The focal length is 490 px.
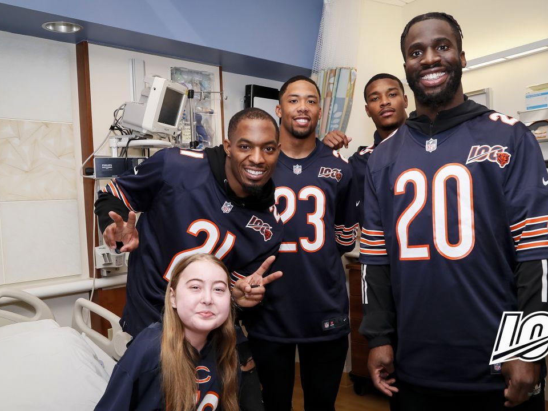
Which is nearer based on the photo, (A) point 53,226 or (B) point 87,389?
(B) point 87,389

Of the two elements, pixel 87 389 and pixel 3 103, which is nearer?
pixel 87 389

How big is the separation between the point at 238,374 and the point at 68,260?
68.8 inches

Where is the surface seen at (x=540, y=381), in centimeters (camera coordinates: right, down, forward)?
(66, 43, 117)

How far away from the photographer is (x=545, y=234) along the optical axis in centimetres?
112

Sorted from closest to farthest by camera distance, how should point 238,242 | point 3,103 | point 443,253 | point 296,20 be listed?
1. point 443,253
2. point 238,242
3. point 3,103
4. point 296,20

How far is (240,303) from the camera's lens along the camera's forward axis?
5.53 ft

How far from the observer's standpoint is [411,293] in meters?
1.28

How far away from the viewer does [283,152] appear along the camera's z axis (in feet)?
6.80

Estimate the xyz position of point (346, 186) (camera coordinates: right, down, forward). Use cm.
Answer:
(32, -8, 211)

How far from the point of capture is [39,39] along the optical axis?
2.77 metres

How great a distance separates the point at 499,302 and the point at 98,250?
7.23 feet

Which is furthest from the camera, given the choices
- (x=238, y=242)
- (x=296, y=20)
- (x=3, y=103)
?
(x=296, y=20)

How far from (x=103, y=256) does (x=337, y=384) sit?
5.02ft

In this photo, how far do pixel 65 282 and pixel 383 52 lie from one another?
110 inches

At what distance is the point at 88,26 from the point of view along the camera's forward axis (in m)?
2.64

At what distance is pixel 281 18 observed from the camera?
3393 mm

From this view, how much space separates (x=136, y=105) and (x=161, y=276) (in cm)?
122

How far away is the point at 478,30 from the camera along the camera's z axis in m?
3.37

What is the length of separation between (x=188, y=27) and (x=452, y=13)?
196cm

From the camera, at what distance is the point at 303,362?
76.5 inches

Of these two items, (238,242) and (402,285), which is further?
(238,242)

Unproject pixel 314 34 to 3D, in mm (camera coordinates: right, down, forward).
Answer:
(301, -1272, 3604)
